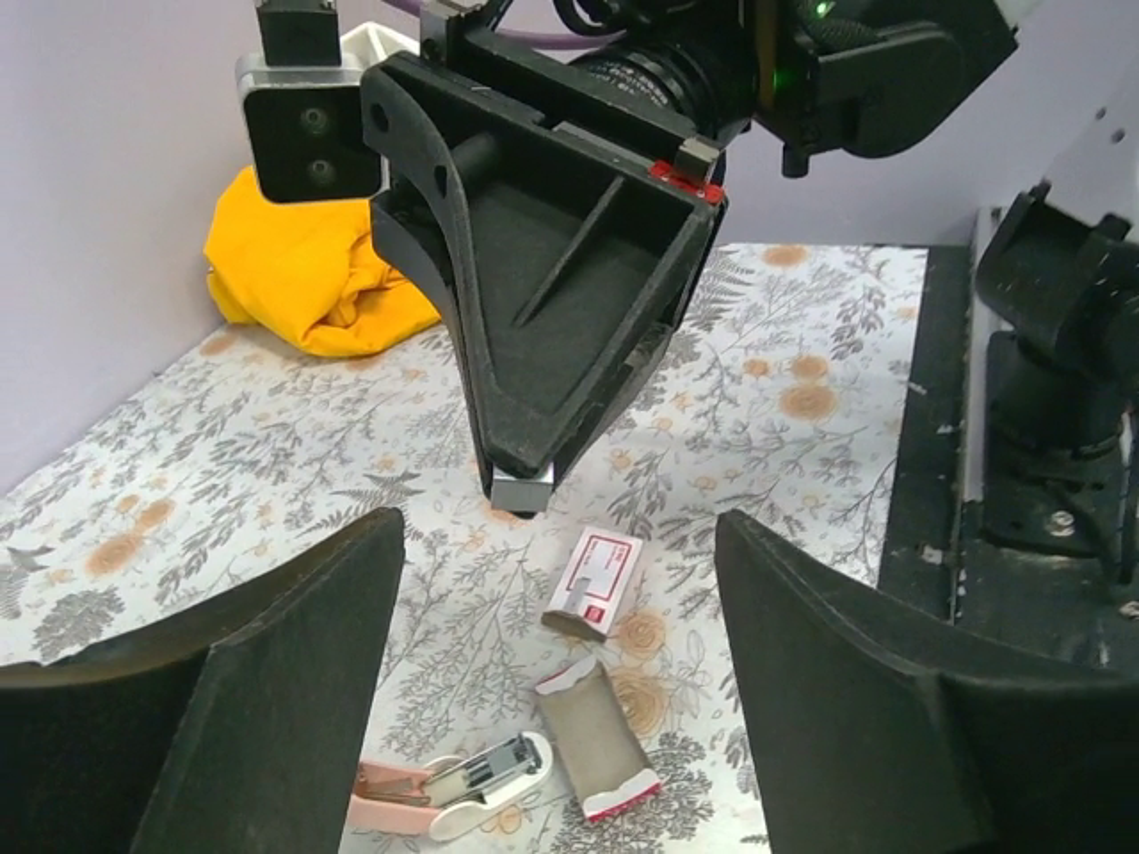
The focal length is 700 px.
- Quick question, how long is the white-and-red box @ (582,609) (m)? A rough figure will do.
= 0.07
